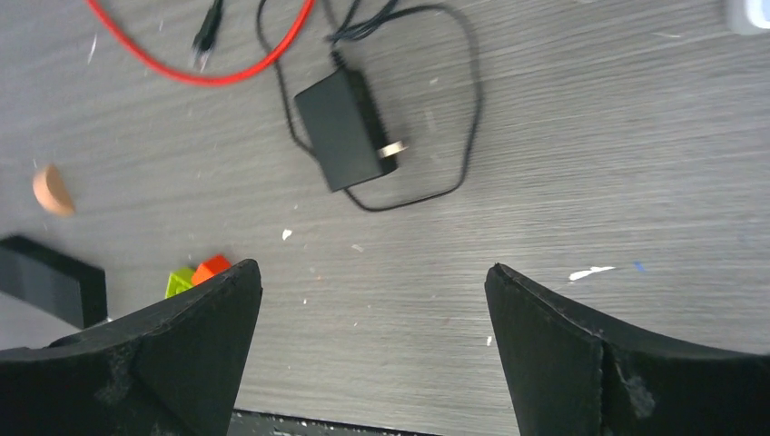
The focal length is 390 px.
Along the gripper's pointing direction, the black power brick lies ahead of the fingertips by 0.121 metres.
Relative to the gripper, the black power brick is on the left.
